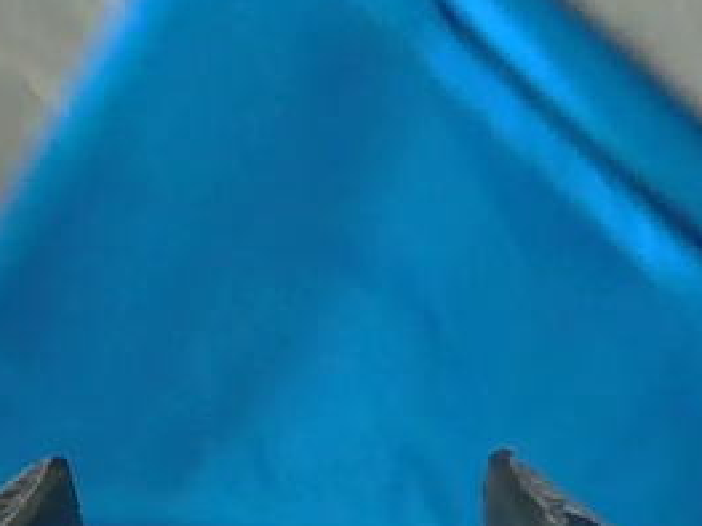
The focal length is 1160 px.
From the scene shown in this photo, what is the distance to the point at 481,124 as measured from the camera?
0.240 metres

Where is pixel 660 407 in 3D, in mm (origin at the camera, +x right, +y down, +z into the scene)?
(57, 27, 216)

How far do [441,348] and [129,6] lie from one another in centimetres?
12.6

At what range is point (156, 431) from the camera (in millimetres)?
283

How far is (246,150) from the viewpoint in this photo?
27.3 cm

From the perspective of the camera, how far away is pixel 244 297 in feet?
0.887

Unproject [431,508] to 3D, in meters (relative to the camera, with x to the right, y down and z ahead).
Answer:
(0.016, 0.052, 0.240)

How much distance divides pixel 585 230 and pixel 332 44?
2.92 inches

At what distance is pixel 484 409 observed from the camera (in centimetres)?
23.5

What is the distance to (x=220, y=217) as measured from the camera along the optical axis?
27.6 centimetres

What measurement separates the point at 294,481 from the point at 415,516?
1.24 inches

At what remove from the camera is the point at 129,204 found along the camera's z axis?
0.963 ft

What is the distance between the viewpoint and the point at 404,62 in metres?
0.251

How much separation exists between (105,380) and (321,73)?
0.319 feet

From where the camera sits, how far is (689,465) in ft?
0.696

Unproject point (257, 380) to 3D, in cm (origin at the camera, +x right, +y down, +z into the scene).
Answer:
(-2.2, 2.8, 26.6)
